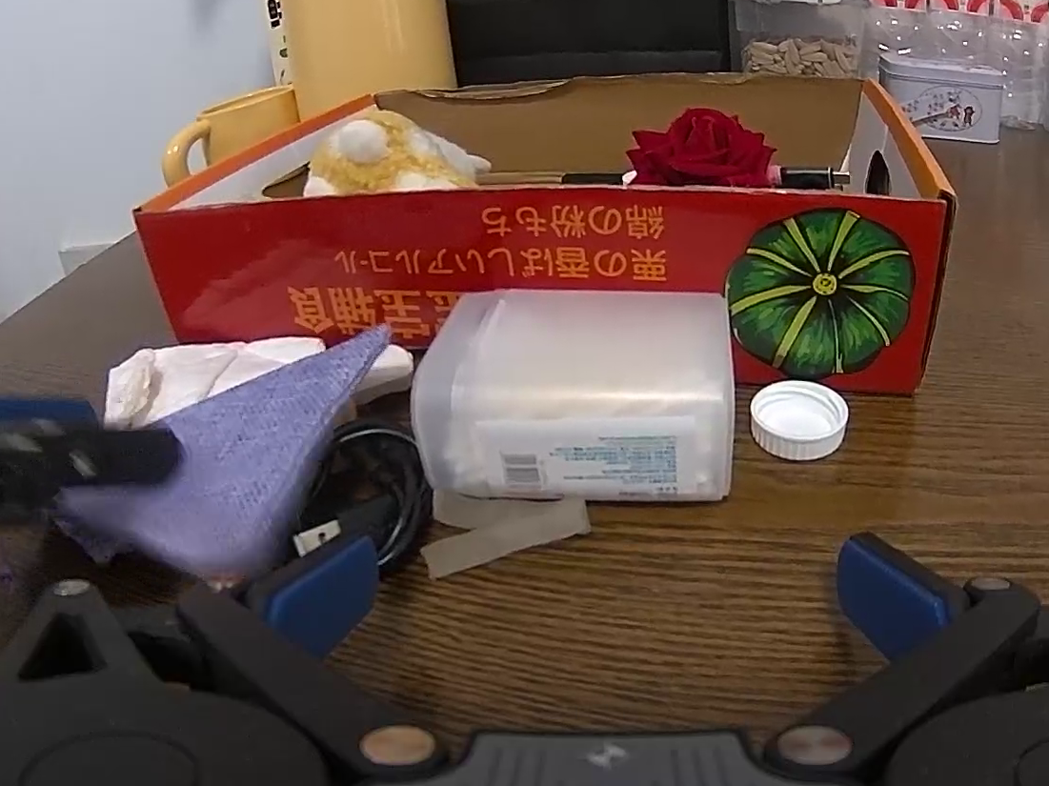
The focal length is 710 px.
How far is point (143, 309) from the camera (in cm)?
35.0
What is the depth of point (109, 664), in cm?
5.9
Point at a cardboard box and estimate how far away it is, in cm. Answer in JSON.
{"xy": [827, 278], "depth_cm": 20.7}
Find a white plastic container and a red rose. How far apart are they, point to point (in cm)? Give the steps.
White plastic container: pixel (541, 394), depth ≈ 17.8 cm
Red rose: pixel (705, 149), depth ≈ 25.4 cm
Gap in the image plane ≈ 10.3 cm
Depth gap = 25.4 - 17.8 = 7.6 cm
Straight-line distance = sqrt(gap in the image plane^2 + depth gap^2) = sqrt(10.3^2 + 7.6^2) = 12.8 cm
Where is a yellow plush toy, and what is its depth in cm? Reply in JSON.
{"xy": [372, 153], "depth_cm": 28.3}
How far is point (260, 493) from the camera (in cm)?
16.8
